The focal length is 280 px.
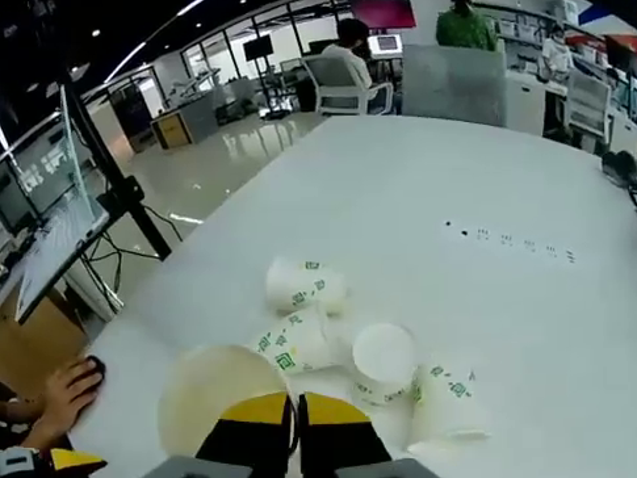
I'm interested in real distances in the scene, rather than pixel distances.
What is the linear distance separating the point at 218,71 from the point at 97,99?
127.19 inches

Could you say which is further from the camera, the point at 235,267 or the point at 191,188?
the point at 191,188

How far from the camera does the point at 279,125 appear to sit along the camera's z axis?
3.72 meters

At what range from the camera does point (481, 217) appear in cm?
41.2

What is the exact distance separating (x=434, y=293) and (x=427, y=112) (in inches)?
38.24

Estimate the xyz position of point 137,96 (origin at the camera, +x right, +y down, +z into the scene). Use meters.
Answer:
(-3.957, -3.348, 4.625)

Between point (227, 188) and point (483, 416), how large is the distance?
2.56m

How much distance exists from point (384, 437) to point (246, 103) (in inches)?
213.48

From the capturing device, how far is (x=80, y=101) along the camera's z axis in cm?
35.4

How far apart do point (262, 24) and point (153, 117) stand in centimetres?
336.5

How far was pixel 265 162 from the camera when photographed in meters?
2.69

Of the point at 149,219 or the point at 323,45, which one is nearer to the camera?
the point at 149,219

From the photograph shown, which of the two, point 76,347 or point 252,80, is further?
point 252,80

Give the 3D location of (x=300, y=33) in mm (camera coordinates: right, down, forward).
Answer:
(-228, -3744, 3975)

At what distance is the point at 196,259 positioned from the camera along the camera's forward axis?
477 millimetres

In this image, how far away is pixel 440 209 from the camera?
44.6 centimetres

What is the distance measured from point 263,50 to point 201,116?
5.631ft

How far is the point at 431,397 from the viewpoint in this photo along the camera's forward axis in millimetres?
183

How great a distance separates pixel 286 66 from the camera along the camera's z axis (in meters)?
4.04

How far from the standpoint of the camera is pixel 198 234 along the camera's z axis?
54.2 cm

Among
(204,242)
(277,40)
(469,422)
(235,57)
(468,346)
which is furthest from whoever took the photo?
(235,57)

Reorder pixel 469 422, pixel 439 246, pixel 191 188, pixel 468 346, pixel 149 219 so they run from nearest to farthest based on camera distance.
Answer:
pixel 469 422
pixel 468 346
pixel 439 246
pixel 149 219
pixel 191 188

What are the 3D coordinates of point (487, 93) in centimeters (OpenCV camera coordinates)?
(68.3, -58.5, 83.4)
